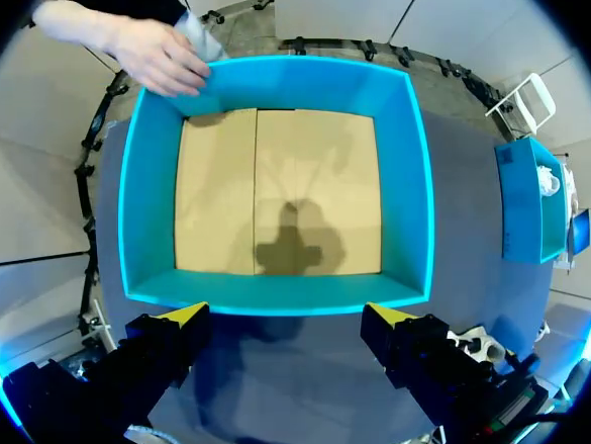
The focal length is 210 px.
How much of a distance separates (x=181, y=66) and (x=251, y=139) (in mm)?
174

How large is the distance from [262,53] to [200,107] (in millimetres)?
1299

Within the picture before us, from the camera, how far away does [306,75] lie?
243 millimetres

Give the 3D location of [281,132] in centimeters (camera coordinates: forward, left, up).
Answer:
(34.1, 2.3, 15.1)

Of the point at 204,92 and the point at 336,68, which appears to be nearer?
the point at 336,68

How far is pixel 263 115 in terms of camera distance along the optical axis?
34.0 centimetres

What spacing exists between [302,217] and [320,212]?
3.1cm

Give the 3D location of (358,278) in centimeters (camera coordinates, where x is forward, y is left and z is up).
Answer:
(31.8, -9.9, -8.8)

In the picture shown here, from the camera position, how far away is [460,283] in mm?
356

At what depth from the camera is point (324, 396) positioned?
0.34 meters

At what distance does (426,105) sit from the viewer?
1.18 meters

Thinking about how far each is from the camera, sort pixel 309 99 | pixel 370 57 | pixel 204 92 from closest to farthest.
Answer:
pixel 204 92 → pixel 309 99 → pixel 370 57

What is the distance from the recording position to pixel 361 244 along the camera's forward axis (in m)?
0.35

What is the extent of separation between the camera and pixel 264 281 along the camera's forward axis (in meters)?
0.30

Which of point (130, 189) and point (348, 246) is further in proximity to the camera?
point (348, 246)

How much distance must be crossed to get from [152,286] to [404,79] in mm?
437

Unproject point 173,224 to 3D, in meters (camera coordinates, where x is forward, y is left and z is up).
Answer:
(0.329, 0.212, -0.003)

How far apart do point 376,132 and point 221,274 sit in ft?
1.19

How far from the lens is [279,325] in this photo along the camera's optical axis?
1.111 ft

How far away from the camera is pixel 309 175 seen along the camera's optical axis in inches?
13.52

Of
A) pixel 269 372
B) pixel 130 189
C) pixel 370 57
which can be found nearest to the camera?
pixel 130 189

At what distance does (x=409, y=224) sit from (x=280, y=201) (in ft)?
0.65
